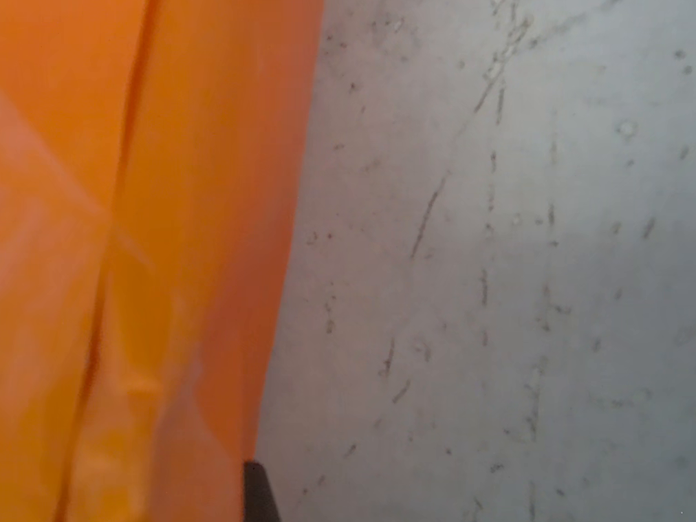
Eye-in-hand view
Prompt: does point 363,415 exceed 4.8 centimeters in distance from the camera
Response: Yes.

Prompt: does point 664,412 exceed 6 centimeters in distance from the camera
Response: Yes.

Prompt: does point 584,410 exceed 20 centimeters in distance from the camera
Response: No.

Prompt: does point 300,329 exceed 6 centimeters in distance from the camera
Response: Yes.

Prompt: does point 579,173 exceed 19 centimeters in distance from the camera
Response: No.

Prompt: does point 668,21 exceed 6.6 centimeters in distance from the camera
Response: Yes.

